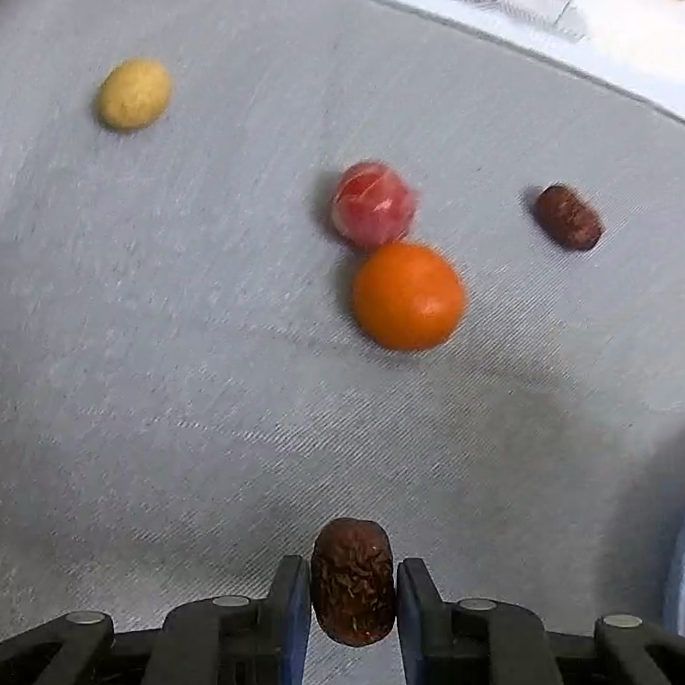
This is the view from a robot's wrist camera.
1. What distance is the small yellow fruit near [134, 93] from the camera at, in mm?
214
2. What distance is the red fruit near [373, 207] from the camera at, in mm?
225
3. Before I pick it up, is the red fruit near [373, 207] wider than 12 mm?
yes
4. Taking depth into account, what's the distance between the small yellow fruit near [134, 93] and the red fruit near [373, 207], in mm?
99
